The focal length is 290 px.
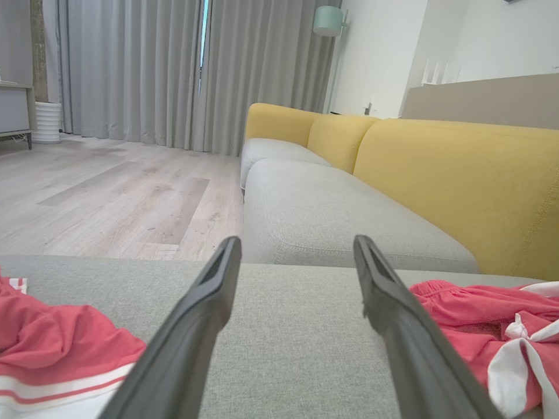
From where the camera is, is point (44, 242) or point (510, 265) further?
point (44, 242)

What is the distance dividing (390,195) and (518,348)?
1062mm

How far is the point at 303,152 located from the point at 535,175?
1584mm

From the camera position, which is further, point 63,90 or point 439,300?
point 63,90

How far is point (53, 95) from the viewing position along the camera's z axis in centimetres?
307.0

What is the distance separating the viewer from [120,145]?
120.39 inches

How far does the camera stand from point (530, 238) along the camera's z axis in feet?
2.070

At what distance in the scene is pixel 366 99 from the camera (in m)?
2.321

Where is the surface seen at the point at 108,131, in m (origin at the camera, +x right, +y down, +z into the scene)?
(-1.939, -0.883, 3.357)

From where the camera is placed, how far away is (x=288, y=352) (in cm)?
25.2

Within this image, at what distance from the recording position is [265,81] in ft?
11.148

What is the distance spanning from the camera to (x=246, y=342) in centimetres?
25.7

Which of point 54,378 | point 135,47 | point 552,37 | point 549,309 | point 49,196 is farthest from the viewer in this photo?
point 135,47

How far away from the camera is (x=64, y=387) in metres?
0.171

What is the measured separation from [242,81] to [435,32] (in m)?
2.209

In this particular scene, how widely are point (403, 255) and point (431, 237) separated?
0.478 ft

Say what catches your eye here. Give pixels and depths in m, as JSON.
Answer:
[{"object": "yellow backrest", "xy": [494, 186], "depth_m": 0.726}]

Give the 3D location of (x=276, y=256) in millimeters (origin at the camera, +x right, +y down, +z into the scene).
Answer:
(-6, 100, 602)
